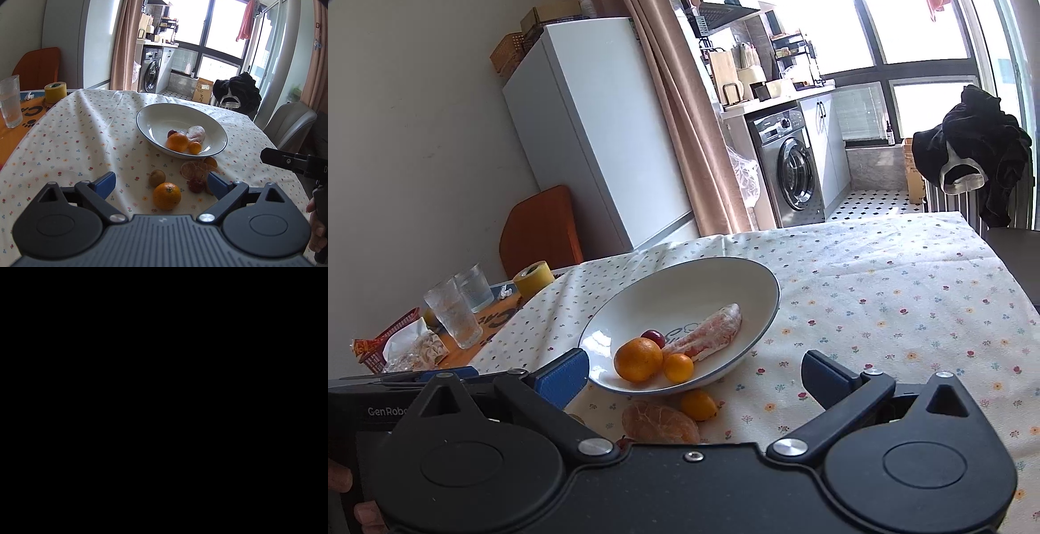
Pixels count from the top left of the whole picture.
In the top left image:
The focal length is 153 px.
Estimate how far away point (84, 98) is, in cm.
42.2
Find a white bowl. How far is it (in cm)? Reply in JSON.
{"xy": [161, 115], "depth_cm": 38.5}
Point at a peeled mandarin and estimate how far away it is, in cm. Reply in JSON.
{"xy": [194, 169], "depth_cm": 25.7}
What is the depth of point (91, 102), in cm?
42.7
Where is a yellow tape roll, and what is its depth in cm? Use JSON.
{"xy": [55, 91], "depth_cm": 37.8}
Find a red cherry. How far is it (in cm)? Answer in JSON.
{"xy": [196, 185], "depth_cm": 23.1}
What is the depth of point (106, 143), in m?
0.276
